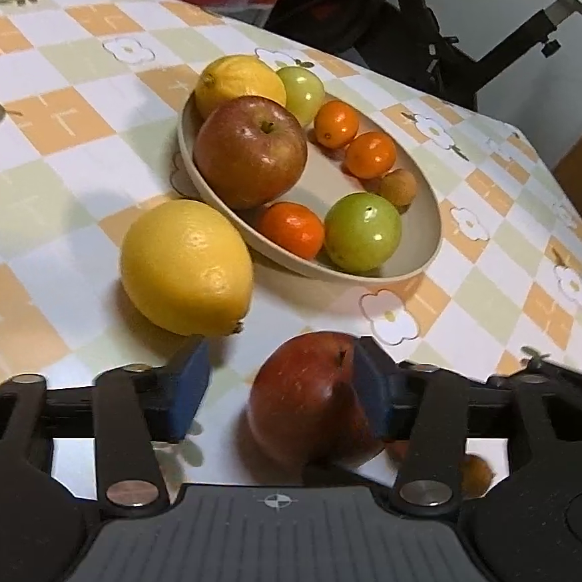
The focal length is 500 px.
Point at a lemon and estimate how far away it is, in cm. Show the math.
Position in the image: (183, 258)
Endpoints: (120, 268), (252, 268)
Apparent size = 252 − 120 = 132 px
Real size ≈ 5.7 cm
Distance from the camera = focal length × real size ÷ apparent size = 500 × 5.7 ÷ 132 = 21.6 cm
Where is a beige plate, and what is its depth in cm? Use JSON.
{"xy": [323, 183], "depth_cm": 35.3}
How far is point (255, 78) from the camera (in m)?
0.302
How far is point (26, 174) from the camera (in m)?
0.248
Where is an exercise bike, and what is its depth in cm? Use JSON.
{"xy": [335, 8], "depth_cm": 135.3}
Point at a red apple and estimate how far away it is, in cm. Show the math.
Position in the image: (250, 150)
Endpoints: (218, 106), (283, 193)
Apparent size = √((283 − 218)² + (193 − 106)²) = 109 px
Real size ≈ 5.9 cm
Distance from the camera = focal length × real size ÷ apparent size = 500 × 5.9 ÷ 109 = 27.1 cm
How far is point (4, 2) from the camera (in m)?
0.344
